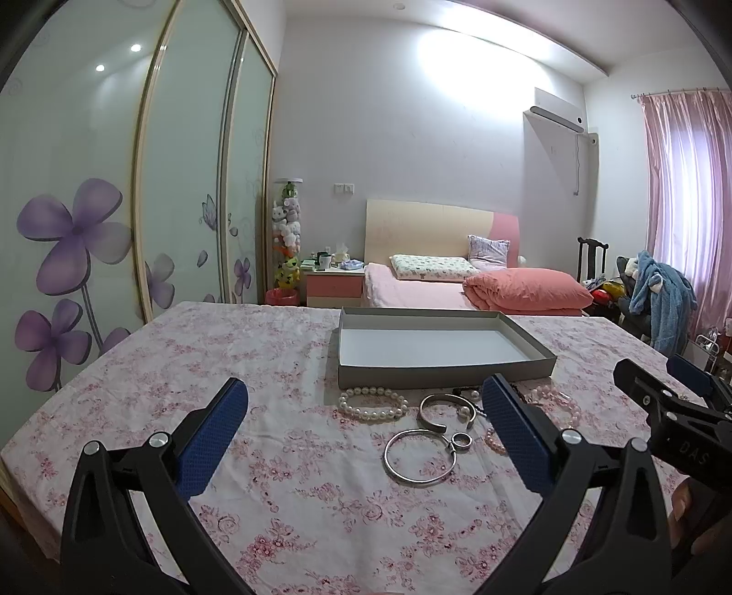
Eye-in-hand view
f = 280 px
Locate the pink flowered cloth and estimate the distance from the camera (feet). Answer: (x=284, y=462), 0.7 ft
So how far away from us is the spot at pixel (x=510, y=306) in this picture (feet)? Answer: The depth is 4.3 ft.
